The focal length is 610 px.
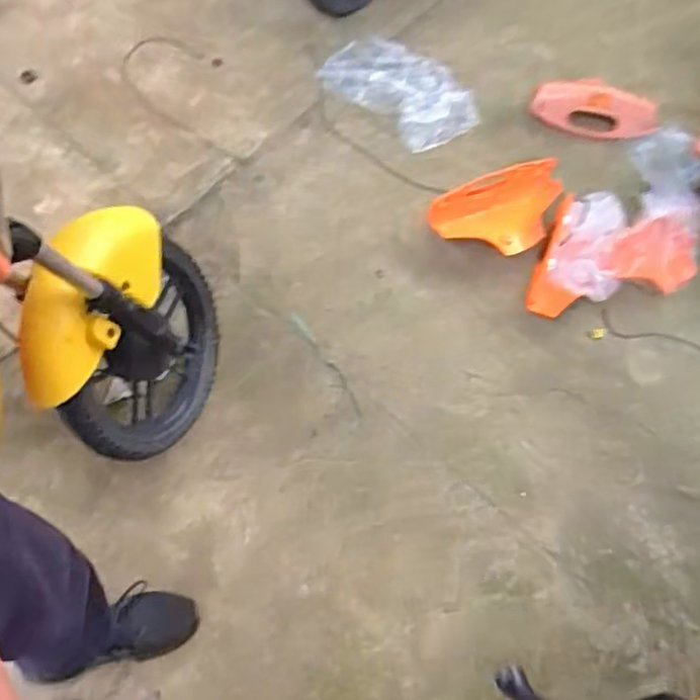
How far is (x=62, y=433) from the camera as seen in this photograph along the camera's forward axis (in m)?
1.196

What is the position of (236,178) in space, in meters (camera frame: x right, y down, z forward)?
(-0.276, -0.416, 1.484)

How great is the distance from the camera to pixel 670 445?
121.7 centimetres

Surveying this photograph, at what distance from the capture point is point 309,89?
60.05 inches

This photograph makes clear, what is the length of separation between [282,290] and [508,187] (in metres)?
0.546

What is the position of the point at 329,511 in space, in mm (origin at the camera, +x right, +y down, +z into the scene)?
(-39, 307, 1162)

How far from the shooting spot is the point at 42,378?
87.8 cm

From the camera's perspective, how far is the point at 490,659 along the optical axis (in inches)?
41.87

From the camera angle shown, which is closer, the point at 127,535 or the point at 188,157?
the point at 127,535

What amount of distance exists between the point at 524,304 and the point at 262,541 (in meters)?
0.722

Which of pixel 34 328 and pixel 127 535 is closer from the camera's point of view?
pixel 34 328

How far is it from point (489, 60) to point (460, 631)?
4.240 ft

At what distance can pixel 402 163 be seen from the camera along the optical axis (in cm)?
148.8

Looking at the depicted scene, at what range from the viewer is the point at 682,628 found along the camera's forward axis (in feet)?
3.536

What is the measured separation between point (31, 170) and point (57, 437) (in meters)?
0.655

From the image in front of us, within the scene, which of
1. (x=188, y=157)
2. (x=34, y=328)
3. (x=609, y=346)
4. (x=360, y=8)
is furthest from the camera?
(x=360, y=8)

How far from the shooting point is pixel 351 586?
3.617ft

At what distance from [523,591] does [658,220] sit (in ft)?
2.612

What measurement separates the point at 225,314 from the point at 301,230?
0.887 feet

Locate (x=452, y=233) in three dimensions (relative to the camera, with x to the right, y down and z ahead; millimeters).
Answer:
(223, -254, 1331)

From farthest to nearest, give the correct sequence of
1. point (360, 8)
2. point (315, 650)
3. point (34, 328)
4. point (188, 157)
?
point (360, 8)
point (188, 157)
point (315, 650)
point (34, 328)

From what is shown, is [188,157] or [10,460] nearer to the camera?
[10,460]

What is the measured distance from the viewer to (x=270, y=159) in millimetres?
1482
